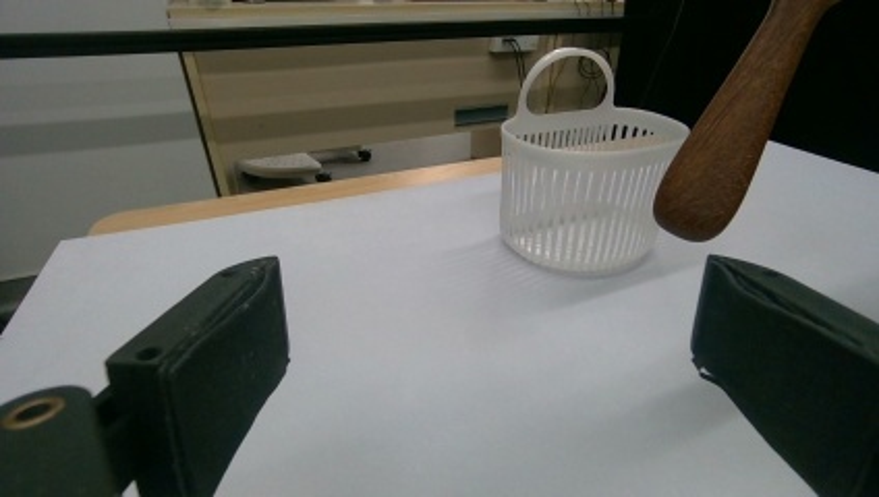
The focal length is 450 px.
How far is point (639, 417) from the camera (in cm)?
22.1
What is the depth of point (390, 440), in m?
0.210
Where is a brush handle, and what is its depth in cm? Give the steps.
Position in the image: (705, 181)
Edges: (715, 97), (771, 124)
Apparent size = √((771 − 715)² + (124 − 97)²) = 62 px
Real size ≈ 2.2 cm
Depth = focal length × real size ÷ apparent size = 450 × 2.2 ÷ 62 = 16.0 cm
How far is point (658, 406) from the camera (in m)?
0.226
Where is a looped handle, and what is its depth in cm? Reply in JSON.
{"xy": [560, 54], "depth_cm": 33.4}
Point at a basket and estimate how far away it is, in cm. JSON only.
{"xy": [587, 158], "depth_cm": 27.9}
